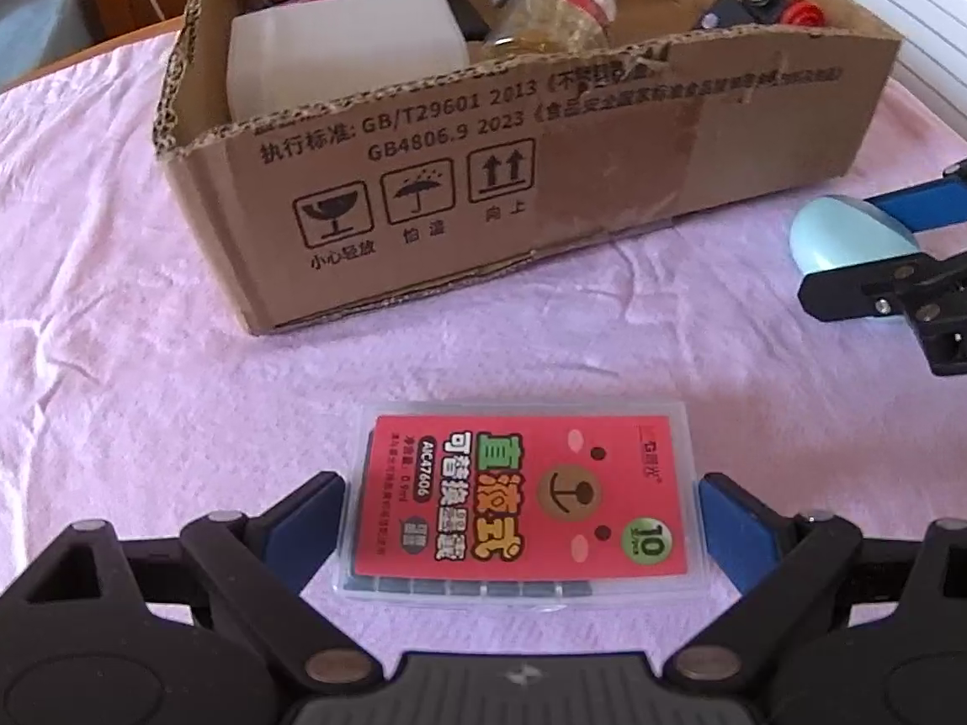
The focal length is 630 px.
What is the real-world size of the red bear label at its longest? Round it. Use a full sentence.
Lengthwise, the red bear label comes in at around 0.08 m.

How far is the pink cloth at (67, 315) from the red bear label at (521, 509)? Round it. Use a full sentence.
distance from the pink cloth to the red bear label is roughly 0.18 m

